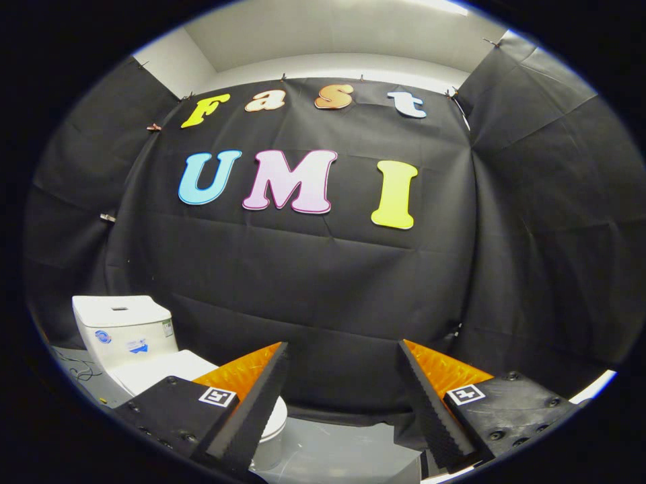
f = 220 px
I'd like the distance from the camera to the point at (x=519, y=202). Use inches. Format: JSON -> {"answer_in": 20.1}
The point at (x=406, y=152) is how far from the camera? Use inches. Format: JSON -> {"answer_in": 31.8}
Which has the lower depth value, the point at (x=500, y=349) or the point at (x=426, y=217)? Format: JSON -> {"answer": "point at (x=500, y=349)"}
